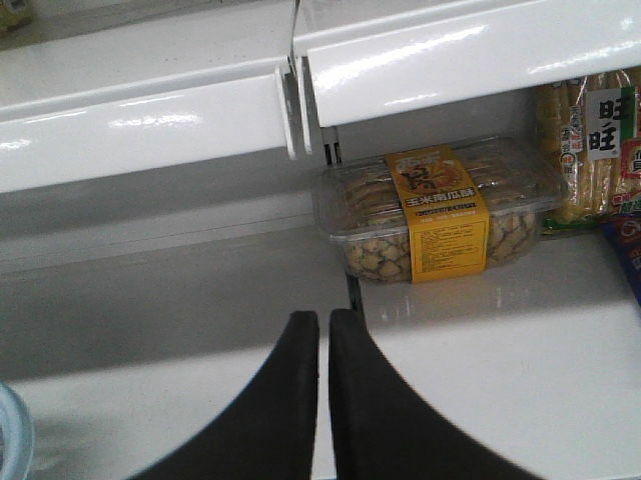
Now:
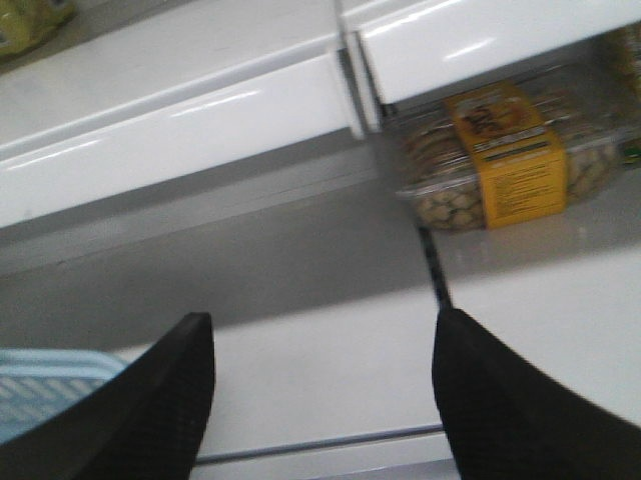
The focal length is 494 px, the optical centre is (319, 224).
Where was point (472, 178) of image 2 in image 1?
[402, 230]
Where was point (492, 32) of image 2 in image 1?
[427, 74]
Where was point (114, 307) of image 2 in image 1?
[15, 331]
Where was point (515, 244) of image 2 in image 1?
[439, 299]
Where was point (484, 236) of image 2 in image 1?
[408, 289]
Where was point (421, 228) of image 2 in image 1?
[350, 276]
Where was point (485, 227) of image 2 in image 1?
[410, 281]
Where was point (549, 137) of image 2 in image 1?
[476, 199]
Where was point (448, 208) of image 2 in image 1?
[377, 258]
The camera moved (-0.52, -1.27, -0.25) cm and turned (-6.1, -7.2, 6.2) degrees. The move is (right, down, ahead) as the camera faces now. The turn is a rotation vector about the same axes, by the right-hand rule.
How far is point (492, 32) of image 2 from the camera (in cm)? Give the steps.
In image 1: (427, 74)
Lens distortion: small
Corrected for the turn = (427, 74) rotated by (6.1, 7.2, -6.2) degrees = (479, -7)
Shift in y = -7 − 32 = -39 px
Pixels from centre = -7 − 224 = -231 px
Depth = (focal length × move down − pixels from centre × move ahead) / shift = (494 × (-1.27) − (-231) × (-0.25)) / (-39) = (-627.38 − 57.75) / (-39) = -685.13 / (-39) = 17.6 cm
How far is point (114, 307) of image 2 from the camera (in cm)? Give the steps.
In image 1: (15, 331)
Lens distortion: small
Corrected for the turn = (15, 331) rotated by (6.1, 7.2, -6.2) degrees = (109, 298)
Shift in y = 298 − 307 = -9 px, too small to triangulate
Depth by eye ≈ 62.8 cm
